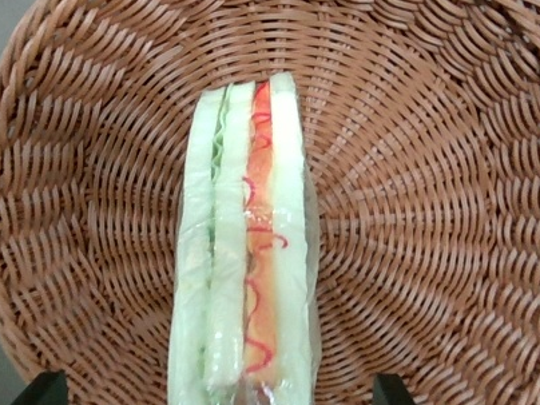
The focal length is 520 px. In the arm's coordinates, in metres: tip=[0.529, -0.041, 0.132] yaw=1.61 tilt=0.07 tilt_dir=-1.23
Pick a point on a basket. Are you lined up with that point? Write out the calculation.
Basket: pixel (463, 141)
Spot straight below the gripper: (226, 374)
Gap right in the picture: about 0.107 m
Gap up in the picture: about 0.069 m
Picture right, in the arm's axes = (cos(yaw), sin(yaw)) = (cos(1.61), sin(1.61)) = (-0.039, 0.999)
Picture up, in the arm's axes = (-sin(yaw), cos(yaw)) = (-0.999, -0.039)
Move = gap right * picture right + gap up * picture up = 0.107 * (-0.039, 0.999) + 0.069 * (-0.999, -0.039) = (-0.073, 0.104) m
New position = tip + move = (0.529, -0.041) + (-0.073, 0.104) = (0.456, 0.063) m
Distance to move = sqrt((-0.073)^2 + 0.104^2) = 0.127 m
Lined up (within 0.02 m)? 0.127 >= 0.02, so no
